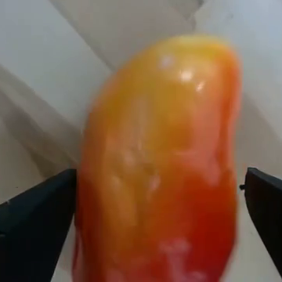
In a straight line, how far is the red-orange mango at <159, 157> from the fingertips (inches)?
1.0 in
